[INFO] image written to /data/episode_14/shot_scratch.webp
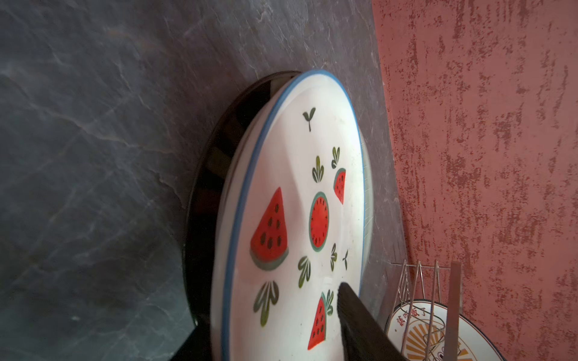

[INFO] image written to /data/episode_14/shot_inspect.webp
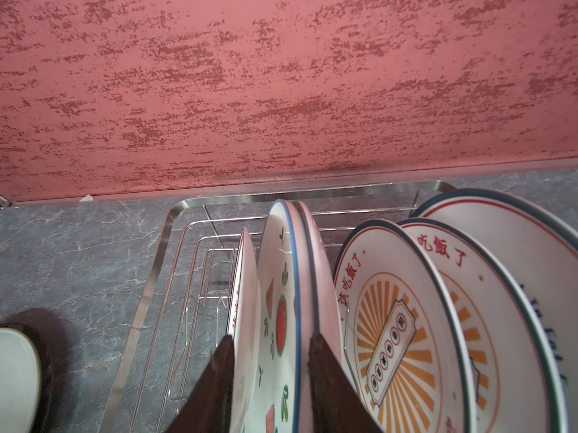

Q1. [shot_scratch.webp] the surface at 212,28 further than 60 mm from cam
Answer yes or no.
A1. Yes

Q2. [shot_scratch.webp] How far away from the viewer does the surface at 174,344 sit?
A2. 113 mm

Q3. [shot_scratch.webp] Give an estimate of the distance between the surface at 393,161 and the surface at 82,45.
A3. 477 mm

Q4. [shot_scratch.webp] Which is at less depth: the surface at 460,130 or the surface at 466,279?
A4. The surface at 460,130

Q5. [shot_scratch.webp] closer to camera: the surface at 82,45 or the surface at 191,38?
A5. The surface at 82,45

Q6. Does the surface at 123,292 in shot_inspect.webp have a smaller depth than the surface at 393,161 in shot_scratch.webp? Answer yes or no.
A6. Yes

